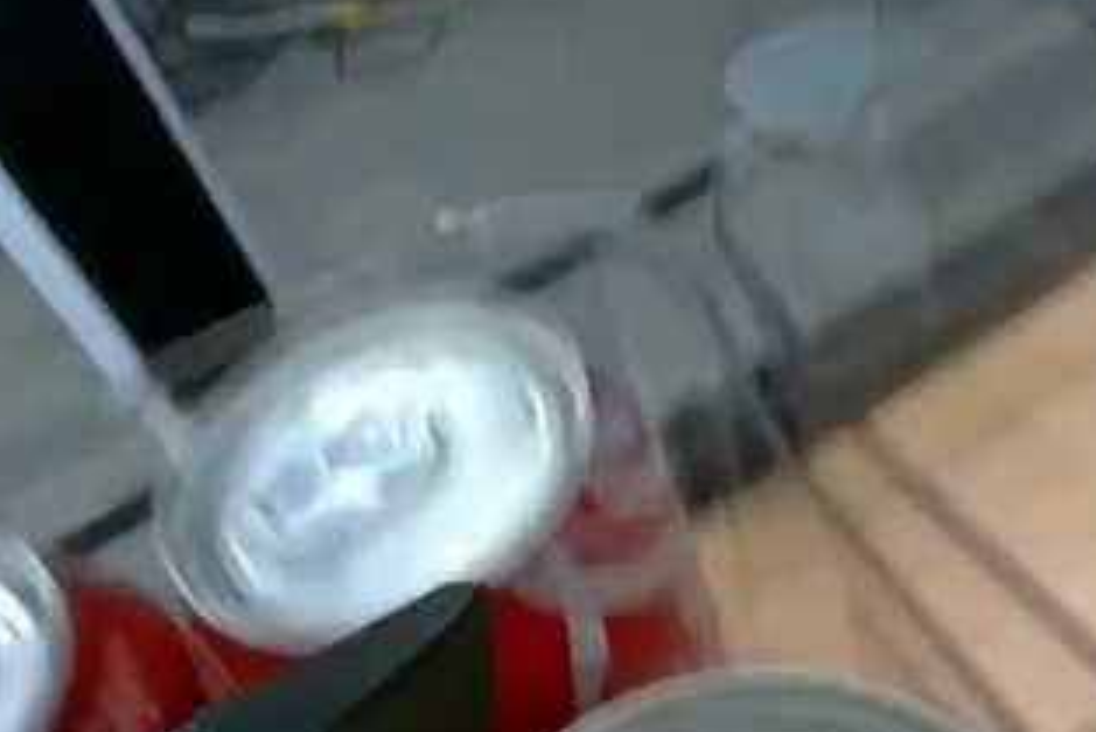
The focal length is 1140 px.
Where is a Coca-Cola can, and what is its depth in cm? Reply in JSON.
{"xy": [428, 457], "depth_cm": 13.8}
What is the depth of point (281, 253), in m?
2.024
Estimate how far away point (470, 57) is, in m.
2.394
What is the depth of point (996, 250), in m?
0.302
